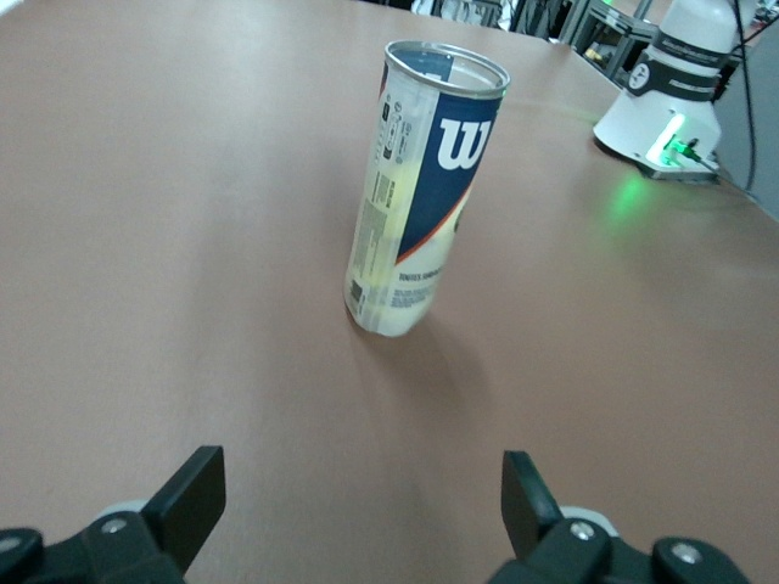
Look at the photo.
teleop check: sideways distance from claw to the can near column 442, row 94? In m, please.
right by 0.038

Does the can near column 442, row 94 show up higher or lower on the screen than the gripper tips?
higher

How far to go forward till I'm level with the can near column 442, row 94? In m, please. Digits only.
0.115

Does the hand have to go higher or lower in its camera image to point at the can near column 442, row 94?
up

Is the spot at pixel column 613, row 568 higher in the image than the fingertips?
no

